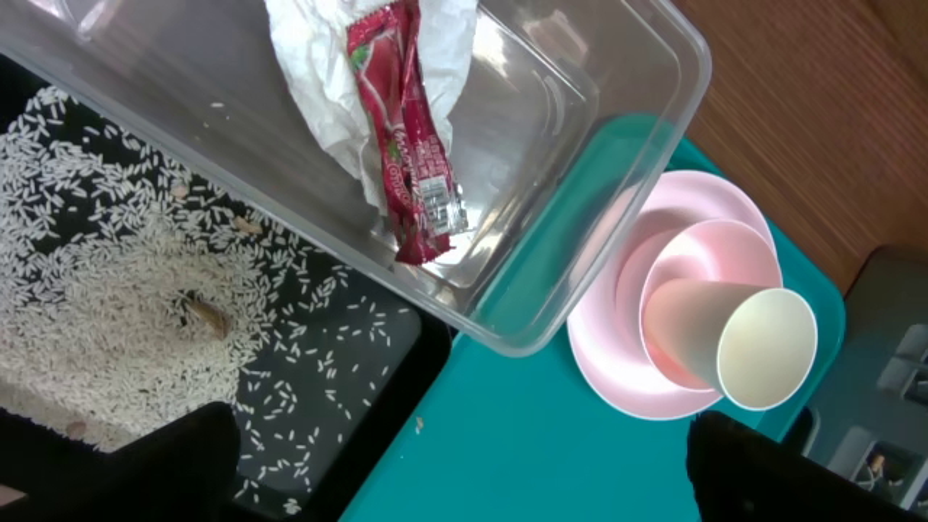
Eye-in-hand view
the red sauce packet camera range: 24.3 cm
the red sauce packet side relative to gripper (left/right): Left
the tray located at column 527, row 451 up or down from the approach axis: Down
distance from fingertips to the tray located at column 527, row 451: 27.9 cm
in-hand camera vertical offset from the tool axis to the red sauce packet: Up 7.7 cm
